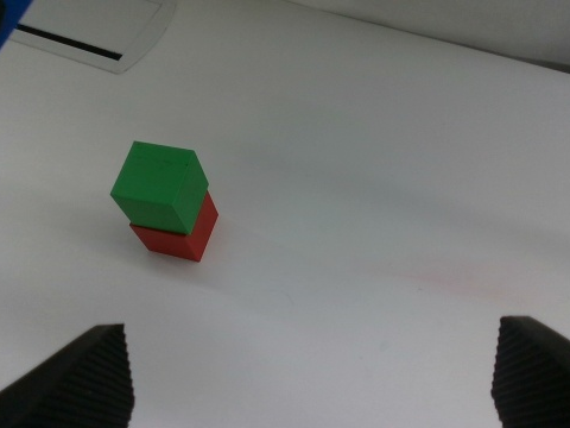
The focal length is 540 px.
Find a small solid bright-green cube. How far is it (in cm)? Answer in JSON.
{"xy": [162, 183], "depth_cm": 39.9}
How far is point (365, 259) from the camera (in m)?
0.46
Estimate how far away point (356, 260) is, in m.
0.46
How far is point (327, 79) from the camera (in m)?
0.56
